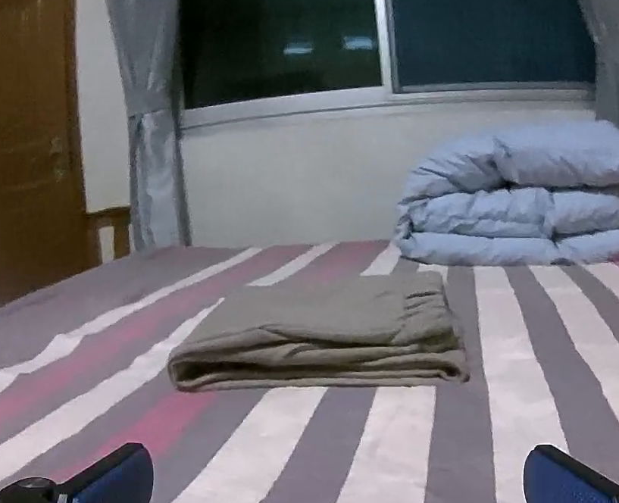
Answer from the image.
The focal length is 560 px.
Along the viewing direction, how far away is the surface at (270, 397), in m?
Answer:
approx. 0.494 m
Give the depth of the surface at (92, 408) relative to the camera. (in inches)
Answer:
approx. 19.6 in
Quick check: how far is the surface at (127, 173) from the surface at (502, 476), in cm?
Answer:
approx. 201.9 cm
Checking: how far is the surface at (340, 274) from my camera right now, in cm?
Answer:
approx. 104.2 cm
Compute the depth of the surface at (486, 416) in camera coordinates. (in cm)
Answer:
approx. 41.5 cm
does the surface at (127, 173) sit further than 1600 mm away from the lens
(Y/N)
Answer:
Y
